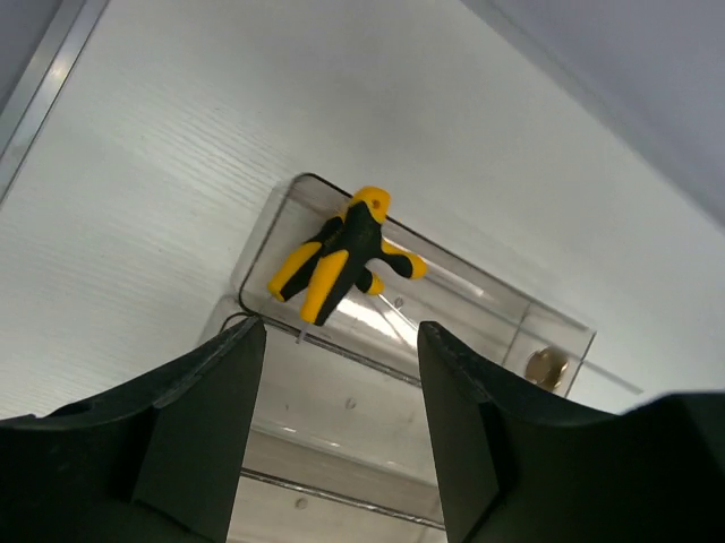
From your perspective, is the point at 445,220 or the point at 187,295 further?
the point at 445,220

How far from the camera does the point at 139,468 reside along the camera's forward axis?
0.222 feet

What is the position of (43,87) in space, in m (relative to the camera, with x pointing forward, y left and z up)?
(0.231, 0.166, 0.101)

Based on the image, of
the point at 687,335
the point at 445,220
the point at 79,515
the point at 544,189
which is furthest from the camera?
the point at 687,335

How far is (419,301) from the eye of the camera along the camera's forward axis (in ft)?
1.06

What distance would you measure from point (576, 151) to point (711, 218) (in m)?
0.18

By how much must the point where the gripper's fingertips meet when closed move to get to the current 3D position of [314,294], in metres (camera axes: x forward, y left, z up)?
(0.064, 0.015, 0.009)

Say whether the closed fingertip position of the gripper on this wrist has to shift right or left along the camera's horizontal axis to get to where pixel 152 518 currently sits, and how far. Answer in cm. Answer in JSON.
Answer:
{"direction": "left", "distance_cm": 2.9}

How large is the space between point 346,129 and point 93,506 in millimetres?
262

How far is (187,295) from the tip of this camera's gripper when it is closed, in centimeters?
15.3

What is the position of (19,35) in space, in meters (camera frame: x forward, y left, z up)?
(0.225, 0.173, 0.125)

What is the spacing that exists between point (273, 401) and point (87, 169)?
177 mm

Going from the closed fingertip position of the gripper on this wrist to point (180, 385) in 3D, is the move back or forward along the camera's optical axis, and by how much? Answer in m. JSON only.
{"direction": "back", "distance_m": 0.061}

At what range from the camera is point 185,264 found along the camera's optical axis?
265mm

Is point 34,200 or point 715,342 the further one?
point 715,342

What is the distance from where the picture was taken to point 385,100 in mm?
294

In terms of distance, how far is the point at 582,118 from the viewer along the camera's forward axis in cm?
35.1

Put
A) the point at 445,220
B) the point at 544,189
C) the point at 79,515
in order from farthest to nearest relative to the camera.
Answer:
the point at 544,189 > the point at 445,220 > the point at 79,515

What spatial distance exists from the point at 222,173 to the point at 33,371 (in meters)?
0.15

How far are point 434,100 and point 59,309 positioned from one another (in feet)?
0.88

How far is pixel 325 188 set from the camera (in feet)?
0.94

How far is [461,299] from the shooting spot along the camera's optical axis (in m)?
0.33

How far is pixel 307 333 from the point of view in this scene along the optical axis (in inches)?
11.59

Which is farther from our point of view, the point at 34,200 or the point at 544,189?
the point at 544,189

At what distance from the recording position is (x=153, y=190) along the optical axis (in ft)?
0.83

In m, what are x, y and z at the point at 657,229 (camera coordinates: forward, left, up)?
(0.395, -0.270, 0.045)

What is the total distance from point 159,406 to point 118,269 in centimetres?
20.7
